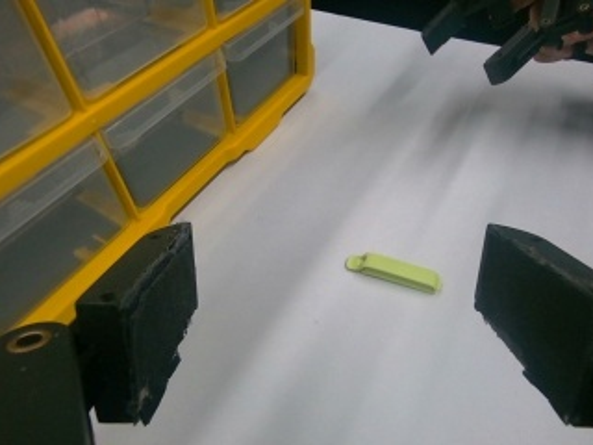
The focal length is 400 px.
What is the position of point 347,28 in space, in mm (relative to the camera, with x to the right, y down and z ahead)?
(72, -272, 559)

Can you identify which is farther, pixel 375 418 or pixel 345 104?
pixel 345 104

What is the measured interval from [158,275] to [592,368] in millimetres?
79

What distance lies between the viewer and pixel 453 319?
269 millimetres

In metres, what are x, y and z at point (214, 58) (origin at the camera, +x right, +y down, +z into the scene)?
(-0.062, -0.124, 0.304)

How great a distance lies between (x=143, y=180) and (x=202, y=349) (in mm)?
130

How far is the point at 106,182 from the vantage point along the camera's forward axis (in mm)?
267

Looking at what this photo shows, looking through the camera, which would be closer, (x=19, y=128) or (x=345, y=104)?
(x=19, y=128)

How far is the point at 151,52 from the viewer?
260 mm

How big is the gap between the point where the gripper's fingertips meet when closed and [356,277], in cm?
18.6

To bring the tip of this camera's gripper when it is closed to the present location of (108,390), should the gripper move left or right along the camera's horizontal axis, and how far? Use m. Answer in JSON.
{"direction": "left", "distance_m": 0.045}

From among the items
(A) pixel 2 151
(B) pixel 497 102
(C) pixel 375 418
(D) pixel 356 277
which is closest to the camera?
(A) pixel 2 151

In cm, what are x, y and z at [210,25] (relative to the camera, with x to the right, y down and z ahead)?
(-6.3, -14.6, 29.6)

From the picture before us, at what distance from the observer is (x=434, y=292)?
0.926 ft

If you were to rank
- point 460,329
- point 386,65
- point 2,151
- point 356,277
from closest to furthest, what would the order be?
1. point 2,151
2. point 460,329
3. point 356,277
4. point 386,65

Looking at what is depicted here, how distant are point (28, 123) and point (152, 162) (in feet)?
0.315

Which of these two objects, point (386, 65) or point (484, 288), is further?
point (386, 65)

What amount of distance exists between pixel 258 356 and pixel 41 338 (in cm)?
20.1

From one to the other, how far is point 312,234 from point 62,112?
187mm

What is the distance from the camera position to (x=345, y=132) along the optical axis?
40.5 centimetres

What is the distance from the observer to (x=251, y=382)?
24.5 centimetres

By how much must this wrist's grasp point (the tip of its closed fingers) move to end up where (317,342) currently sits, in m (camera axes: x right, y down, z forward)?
(0.002, 0.071, 0.149)

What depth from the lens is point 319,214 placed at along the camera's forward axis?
0.335 m

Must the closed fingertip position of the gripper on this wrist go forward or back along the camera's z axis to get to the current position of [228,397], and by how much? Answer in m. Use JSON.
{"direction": "forward", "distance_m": 0.128}

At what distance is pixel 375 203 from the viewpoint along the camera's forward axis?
341 mm

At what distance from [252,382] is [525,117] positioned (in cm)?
37.6

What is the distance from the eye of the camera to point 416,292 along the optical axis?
0.283 m
